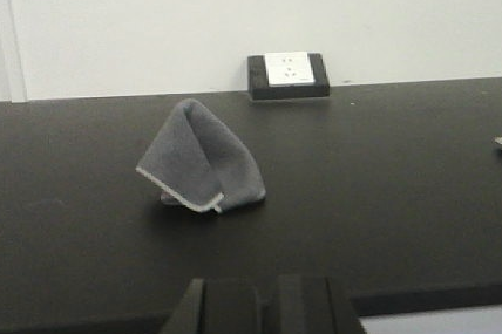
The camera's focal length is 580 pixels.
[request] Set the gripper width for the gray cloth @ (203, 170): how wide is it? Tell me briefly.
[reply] Side to side, the width of the gray cloth @ (203, 170) is about 4.7 in.
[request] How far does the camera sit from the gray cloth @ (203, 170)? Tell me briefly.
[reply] From where the picture was taken, the gray cloth @ (203, 170) is about 24.3 in away.
